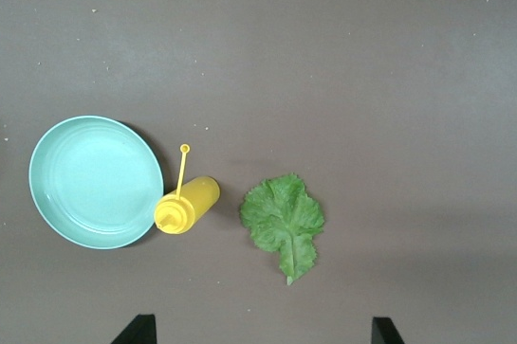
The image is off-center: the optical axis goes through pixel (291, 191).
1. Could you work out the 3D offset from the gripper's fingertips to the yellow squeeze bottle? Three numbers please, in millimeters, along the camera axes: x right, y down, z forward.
(-111, -43, 244)
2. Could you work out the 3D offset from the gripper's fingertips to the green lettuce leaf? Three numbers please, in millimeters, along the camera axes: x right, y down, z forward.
(-4, -20, 387)
